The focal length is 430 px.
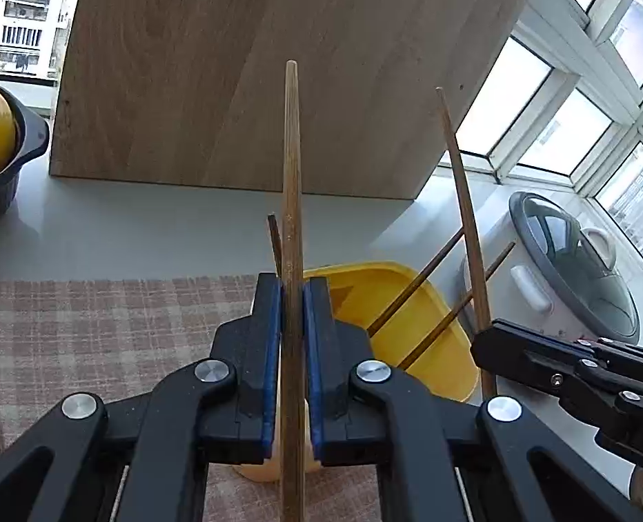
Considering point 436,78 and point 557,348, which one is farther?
point 436,78

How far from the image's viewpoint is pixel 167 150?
40.9 centimetres

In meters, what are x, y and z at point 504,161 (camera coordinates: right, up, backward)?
(0.462, 0.230, -0.973)

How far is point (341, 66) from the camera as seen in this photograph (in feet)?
1.424

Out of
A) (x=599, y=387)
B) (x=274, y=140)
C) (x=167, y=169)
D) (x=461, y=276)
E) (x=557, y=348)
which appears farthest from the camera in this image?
(x=461, y=276)

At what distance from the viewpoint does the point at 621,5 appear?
25.76 inches

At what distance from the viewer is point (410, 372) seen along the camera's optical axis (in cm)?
31.3

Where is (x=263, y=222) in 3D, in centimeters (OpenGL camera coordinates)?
(-6.7, 4.4, -48.2)

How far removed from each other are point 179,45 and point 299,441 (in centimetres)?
34.6

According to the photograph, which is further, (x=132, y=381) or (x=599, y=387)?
(x=132, y=381)

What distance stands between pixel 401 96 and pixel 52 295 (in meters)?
0.458

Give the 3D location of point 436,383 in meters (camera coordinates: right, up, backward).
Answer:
(0.082, -0.090, -0.290)

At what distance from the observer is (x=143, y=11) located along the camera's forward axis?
290 millimetres

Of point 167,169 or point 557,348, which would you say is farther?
point 167,169

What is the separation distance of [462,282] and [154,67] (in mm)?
493

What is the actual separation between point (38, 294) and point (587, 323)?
52.6cm

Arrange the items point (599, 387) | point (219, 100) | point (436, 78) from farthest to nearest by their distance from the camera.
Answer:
point (436, 78)
point (219, 100)
point (599, 387)

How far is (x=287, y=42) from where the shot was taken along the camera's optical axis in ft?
1.250

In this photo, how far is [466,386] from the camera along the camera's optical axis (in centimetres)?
26.0

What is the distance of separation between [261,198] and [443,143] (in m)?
0.310

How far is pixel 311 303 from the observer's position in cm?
10.9

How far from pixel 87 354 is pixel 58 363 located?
25mm

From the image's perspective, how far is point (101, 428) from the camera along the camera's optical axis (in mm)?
66
